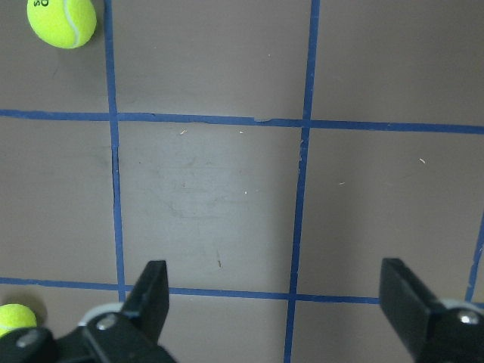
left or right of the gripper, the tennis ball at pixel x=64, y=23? Left
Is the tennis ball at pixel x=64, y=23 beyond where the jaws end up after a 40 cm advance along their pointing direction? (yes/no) No
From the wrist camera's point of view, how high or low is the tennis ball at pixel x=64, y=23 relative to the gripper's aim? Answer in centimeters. 15 cm up
